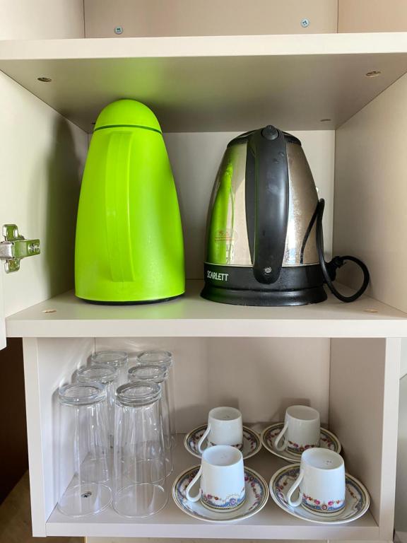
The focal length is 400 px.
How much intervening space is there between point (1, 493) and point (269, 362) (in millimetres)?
680

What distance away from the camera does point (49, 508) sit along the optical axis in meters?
0.56

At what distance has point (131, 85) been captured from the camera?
0.53m

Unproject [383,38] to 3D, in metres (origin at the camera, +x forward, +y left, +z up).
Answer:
(0.44, -0.20, 0.26)

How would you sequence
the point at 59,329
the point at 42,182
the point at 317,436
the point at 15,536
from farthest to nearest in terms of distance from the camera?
the point at 15,536 → the point at 317,436 → the point at 42,182 → the point at 59,329

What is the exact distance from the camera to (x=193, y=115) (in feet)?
2.13

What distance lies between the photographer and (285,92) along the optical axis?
0.56 metres

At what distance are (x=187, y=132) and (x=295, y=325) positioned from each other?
45 centimetres

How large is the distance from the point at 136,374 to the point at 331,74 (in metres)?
0.52

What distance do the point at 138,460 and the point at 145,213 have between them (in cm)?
41

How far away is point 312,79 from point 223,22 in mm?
305

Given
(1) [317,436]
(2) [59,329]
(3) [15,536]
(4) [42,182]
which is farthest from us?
(3) [15,536]

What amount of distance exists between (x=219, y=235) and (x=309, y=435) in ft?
1.28

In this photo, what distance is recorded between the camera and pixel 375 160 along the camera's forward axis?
58 centimetres

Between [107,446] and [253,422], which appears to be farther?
[253,422]

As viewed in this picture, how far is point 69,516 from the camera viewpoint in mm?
561

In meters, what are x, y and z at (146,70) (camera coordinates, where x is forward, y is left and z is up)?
(0.49, 0.07, 0.24)

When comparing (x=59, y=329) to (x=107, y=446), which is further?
(x=107, y=446)

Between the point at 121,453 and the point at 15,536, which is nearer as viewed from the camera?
the point at 121,453

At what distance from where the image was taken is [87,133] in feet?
2.49

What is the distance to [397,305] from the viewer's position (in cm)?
52

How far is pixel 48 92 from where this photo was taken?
0.55m

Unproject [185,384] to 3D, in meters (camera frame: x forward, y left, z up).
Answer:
(0.80, 0.04, -0.22)
